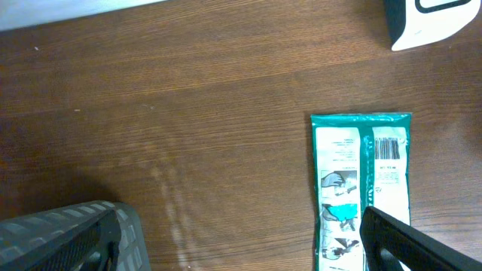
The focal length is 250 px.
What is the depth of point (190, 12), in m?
0.39
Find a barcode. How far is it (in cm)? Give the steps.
Position in the image: (385, 144)
Endpoints: (375, 148), (398, 148)
Size in the image = 398 - 375 = 23 px
Physical size ~ 3.3 cm
Distance from the camera = focal length * physical size / size in the image = 250 * 3.3 / 23 = 35.9 cm
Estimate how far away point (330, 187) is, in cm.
34.7
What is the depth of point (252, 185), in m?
0.38
